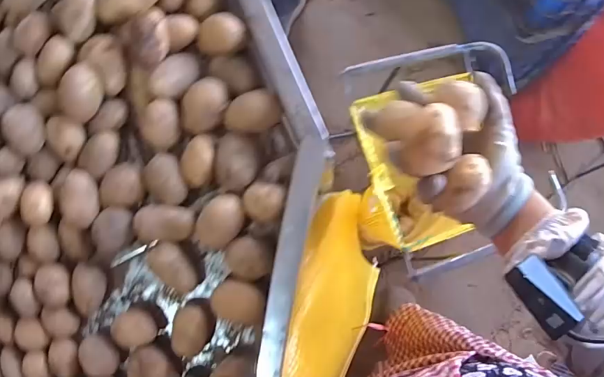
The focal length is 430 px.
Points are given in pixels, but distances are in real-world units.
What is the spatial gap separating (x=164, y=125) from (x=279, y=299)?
0.728ft

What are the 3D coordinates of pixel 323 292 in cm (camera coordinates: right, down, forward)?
(2.7, 15.3, 62.4)

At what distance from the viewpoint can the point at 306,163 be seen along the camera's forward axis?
0.431 metres

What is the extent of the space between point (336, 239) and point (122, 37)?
43.4 cm

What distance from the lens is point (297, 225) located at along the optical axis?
1.408ft

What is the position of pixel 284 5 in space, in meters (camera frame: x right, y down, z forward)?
(-0.069, -0.517, 1.153)

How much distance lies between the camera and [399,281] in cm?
121.5

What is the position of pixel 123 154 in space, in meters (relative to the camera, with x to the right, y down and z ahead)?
(-0.220, -0.037, 0.488)

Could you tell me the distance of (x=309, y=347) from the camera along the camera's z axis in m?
0.571

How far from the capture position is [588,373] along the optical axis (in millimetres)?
276

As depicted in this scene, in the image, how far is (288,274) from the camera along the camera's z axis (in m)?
0.425

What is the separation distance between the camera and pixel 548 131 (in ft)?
3.733

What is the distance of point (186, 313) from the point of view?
442 mm

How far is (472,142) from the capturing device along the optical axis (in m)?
0.365
